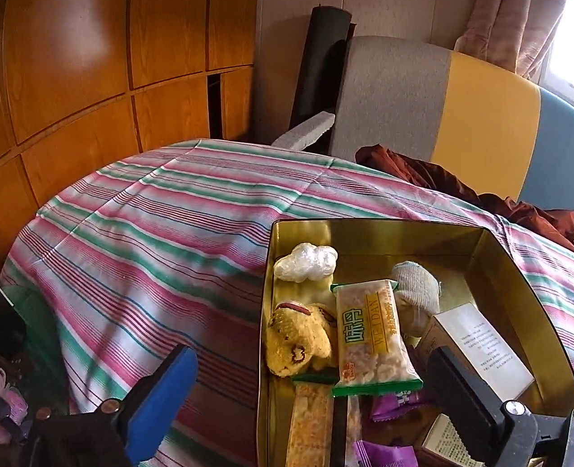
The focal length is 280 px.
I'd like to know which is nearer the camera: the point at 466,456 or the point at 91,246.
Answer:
point at 466,456
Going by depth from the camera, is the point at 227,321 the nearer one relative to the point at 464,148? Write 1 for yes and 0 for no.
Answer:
1
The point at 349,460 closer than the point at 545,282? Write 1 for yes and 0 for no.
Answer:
1
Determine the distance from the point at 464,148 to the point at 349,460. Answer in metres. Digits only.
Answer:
0.996
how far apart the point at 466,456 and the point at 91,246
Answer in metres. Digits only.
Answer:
0.488
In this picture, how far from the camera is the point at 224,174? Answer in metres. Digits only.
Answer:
0.503
